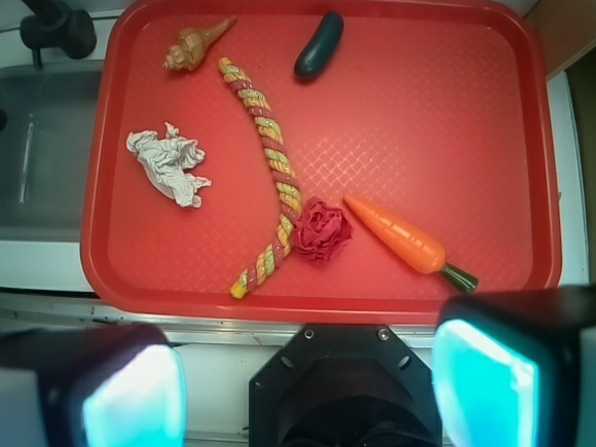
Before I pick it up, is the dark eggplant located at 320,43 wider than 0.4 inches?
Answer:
Yes.
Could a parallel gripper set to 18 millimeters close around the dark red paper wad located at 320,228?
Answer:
No.
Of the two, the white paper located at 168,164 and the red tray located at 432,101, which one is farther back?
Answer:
It would be the red tray.
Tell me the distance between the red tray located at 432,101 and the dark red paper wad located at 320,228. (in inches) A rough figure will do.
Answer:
My estimate is 6 inches.
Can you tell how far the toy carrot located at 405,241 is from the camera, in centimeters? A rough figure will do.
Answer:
Close to 26 centimeters.
